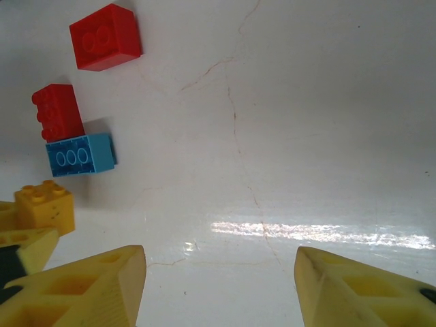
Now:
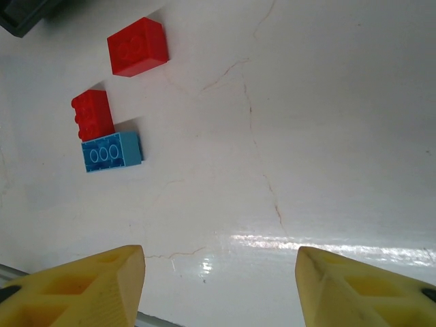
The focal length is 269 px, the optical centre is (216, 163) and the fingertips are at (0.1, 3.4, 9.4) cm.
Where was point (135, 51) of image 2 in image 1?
[102, 43]
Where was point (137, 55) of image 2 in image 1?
[106, 48]
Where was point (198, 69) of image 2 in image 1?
[176, 66]
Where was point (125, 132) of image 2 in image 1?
[95, 134]
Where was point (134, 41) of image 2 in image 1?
[101, 32]
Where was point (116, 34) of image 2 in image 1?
[80, 22]
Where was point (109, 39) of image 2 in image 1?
[71, 27]
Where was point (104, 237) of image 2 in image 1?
[76, 245]
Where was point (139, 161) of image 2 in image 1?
[112, 166]
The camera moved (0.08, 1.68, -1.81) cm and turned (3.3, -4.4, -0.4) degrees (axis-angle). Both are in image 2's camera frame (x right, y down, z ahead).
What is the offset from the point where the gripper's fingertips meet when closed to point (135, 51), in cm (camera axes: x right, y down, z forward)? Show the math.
Match in image 1: (102, 43)
Lens distortion: small
With the camera's turn undone = (102, 43) rotated by (-3.3, 4.4, 0.4) degrees = (129, 64)
Disparity in y = 64 − 51 = 13 px
Pixels from centre = 64 − 163 = -99 px
Depth = (focal length × move down − pixels from centre × move ahead) / disparity = (269 × 1.68 − (-99) × (-1.81)) / 13 = (451.92 − 179.19) / 13 = 272.73 / 13 = 21.0 cm
Right of the camera = (x − centre x) × depth / focal length = (135 − 216) × 21.0 / 269 = -6.3 cm
Down from the camera = (y − centre y) × depth / focal length = (51 − 163) × 21.0 / 269 = -8.7 cm
From the fingertips = (right, down, depth) − fingertips = (-6.3, -8.7, 21.0) − (0.1, 3.4, 9.4) = (-6.4, -12.1, 11.6) cm
Between the fingers? no
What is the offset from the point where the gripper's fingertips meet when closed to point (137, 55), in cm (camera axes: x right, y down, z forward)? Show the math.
Match in image 1: (106, 48)
Lens distortion: small
With the camera's turn undone = (106, 48) rotated by (-3.3, 4.4, 0.4) degrees = (132, 68)
Disparity in y = 68 − 55 = 13 px
Pixels from centre = 68 − 163 = -95 px
Depth = (focal length × move down − pixels from centre × move ahead) / disparity = (269 × 1.68 − (-95) × (-1.81)) / 13 = (451.92 − 171.95) / 13 = 279.97 / 13 = 21.5 cm
Right of the camera = (x − centre x) × depth / focal length = (137 − 216) × 21.5 / 269 = -6.3 cm
Down from the camera = (y − centre y) × depth / focal length = (55 − 163) × 21.5 / 269 = -8.6 cm
From the fingertips = (right, down, depth) − fingertips = (-6.3, -8.6, 21.5) − (0.1, 3.4, 9.4) = (-6.4, -12.0, 12.1) cm
Between the fingers? no
